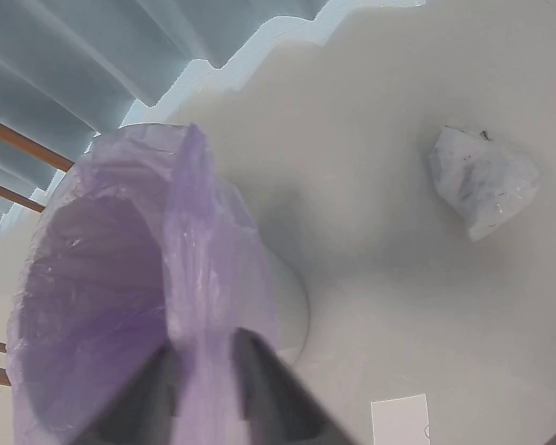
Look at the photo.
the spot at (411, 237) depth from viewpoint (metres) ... 0.316
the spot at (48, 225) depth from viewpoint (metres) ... 0.179
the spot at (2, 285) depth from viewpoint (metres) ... 0.701
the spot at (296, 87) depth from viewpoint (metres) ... 0.469
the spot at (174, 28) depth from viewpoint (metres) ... 0.478
